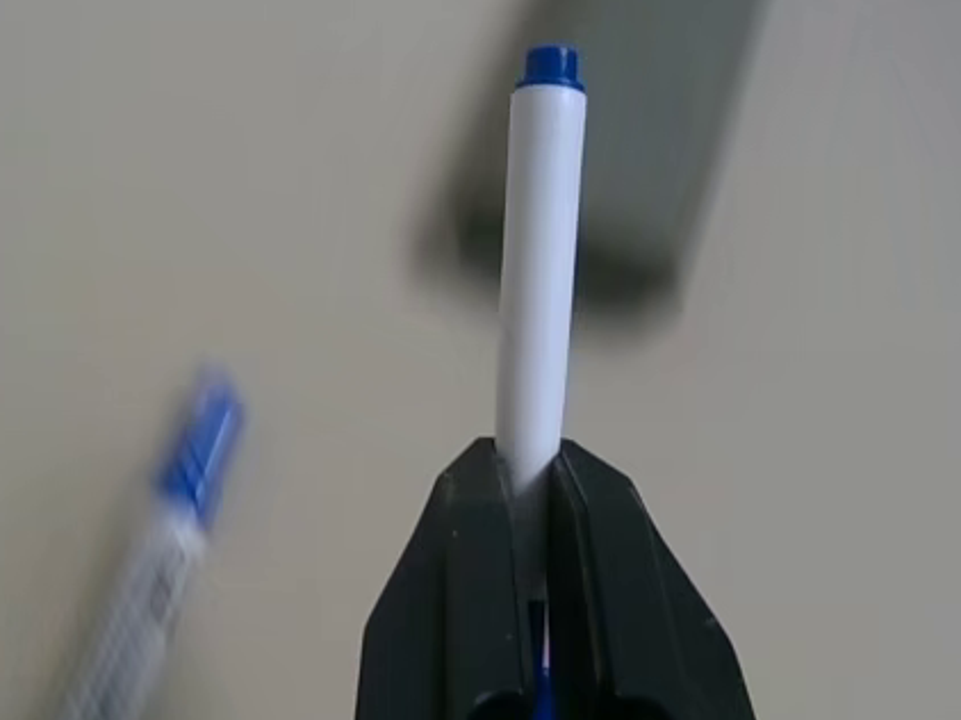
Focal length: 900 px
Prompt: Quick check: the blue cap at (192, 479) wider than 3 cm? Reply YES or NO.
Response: NO

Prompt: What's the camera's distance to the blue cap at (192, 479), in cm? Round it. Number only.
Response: 21

